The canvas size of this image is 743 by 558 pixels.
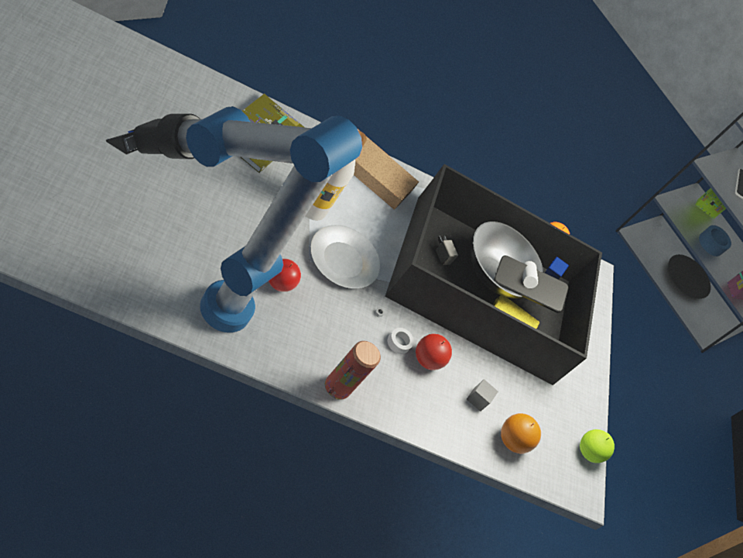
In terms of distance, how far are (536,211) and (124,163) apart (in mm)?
2138

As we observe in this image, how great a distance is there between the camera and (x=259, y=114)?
205.8 centimetres

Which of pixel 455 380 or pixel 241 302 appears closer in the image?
pixel 241 302

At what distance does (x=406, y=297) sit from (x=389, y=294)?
0.114ft

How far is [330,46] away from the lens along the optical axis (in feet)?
12.121

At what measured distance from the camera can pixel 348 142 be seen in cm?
140.8

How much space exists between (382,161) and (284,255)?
0.351 meters

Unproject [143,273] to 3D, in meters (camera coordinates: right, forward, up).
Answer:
(-0.405, 1.743, 0.009)

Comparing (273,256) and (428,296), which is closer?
(273,256)

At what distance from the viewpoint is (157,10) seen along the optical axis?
3.337 meters

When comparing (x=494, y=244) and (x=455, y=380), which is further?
(x=494, y=244)

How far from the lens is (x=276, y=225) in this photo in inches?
60.34

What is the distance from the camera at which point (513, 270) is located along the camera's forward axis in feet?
6.632

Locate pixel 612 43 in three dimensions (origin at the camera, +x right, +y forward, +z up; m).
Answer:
(1.128, 4.585, 1.103)

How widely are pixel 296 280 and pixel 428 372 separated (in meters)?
0.316

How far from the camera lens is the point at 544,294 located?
2015mm

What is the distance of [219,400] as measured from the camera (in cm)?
268.7
